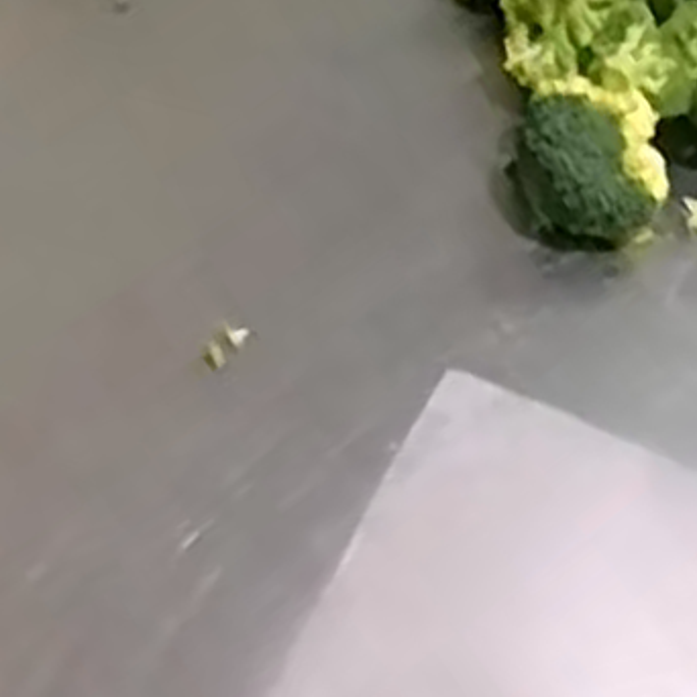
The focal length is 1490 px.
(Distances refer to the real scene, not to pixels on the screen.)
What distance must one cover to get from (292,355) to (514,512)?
11.5 cm

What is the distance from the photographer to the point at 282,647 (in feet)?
1.844

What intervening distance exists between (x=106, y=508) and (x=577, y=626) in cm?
19.2

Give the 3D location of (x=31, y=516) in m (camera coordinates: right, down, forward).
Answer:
(-0.127, 0.067, 0.614)

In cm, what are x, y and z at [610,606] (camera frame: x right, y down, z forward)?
(9.7, 9.5, 55.5)

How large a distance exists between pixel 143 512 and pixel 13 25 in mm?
277

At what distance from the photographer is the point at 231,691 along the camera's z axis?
554 mm

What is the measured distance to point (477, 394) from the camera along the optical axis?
61.5cm

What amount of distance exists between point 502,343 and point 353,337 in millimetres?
63

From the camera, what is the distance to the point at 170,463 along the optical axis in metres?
0.607

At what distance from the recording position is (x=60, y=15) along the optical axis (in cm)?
74.0

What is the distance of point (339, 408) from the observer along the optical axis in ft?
2.011

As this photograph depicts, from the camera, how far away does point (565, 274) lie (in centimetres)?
64.5

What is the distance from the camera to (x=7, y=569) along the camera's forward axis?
1.986 feet

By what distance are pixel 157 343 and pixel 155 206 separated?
7.3cm

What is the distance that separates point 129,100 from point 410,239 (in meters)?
0.157

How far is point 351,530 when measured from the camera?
58.6cm

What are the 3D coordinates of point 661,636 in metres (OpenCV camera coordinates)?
(0.114, 0.105, 0.545)
